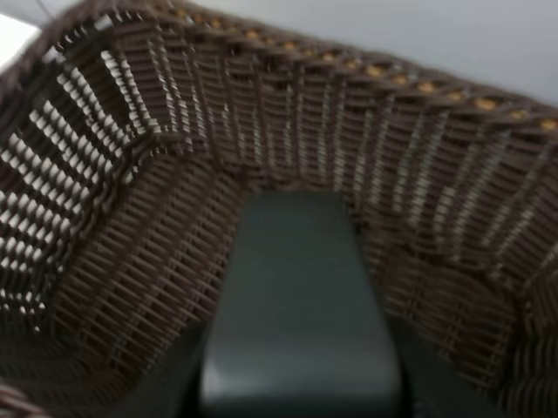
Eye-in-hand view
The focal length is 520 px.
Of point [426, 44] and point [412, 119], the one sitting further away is point [426, 44].
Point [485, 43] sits 32.3 centimetres from the camera.
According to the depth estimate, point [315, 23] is 35.0 centimetres from the camera.
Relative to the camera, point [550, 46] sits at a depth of 31.1 centimetres.
